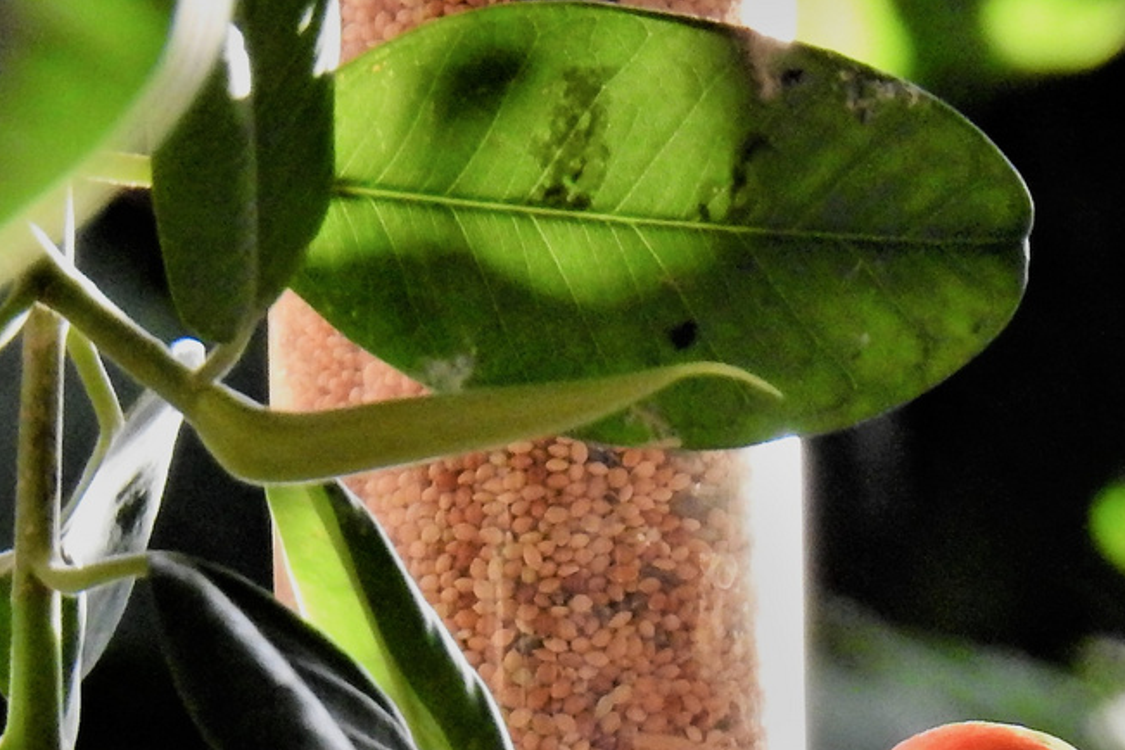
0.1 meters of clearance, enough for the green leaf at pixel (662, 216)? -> yes
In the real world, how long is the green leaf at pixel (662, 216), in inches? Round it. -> roughly 4 inches
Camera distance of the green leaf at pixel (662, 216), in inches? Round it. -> roughly 22 inches
